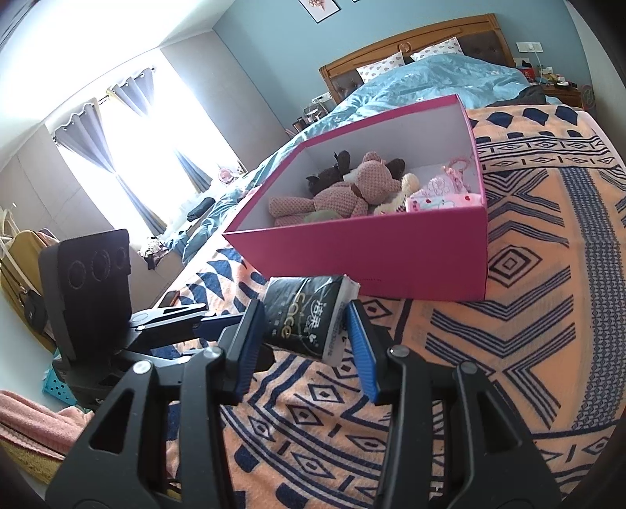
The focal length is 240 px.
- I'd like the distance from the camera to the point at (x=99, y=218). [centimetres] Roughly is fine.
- 149cm
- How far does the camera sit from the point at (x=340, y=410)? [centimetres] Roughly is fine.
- 17cm
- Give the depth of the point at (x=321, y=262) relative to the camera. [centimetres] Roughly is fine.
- 23cm
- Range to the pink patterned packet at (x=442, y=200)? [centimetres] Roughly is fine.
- 18cm
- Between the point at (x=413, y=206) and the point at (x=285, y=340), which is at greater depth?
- the point at (x=413, y=206)
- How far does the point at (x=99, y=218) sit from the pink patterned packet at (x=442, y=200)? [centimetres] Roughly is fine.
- 228cm
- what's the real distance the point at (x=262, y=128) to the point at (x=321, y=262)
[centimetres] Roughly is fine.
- 280cm
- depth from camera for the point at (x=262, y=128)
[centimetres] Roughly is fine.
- 259cm
